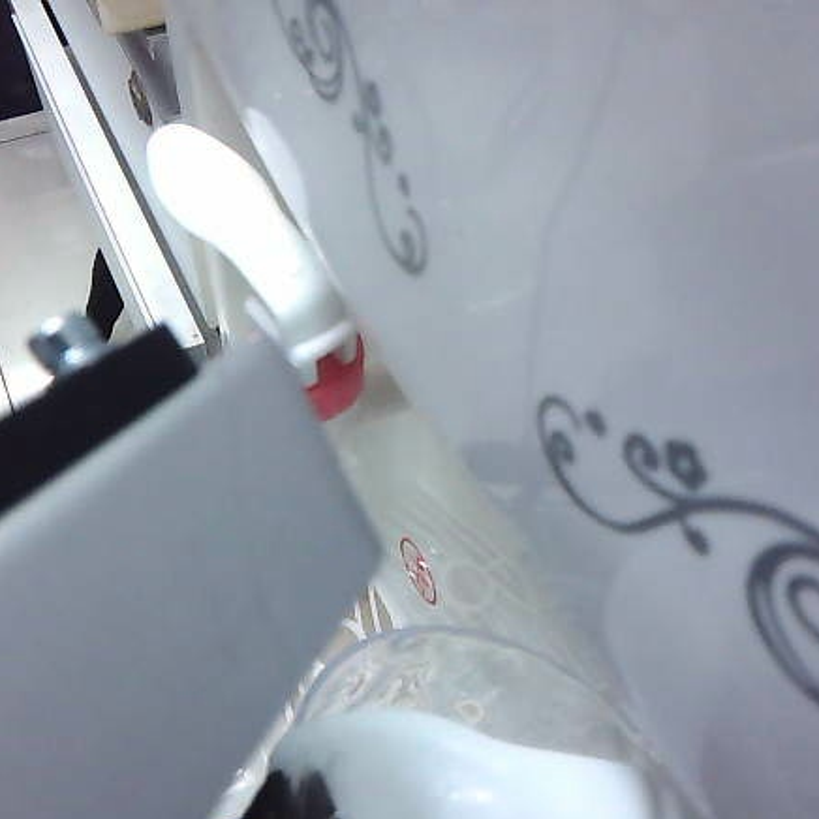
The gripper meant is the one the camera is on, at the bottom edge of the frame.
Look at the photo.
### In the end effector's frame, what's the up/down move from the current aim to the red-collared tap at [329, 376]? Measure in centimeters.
Jog 0.6 centimeters up.

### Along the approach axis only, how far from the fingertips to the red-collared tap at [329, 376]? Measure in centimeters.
Close to 8.9 centimeters.

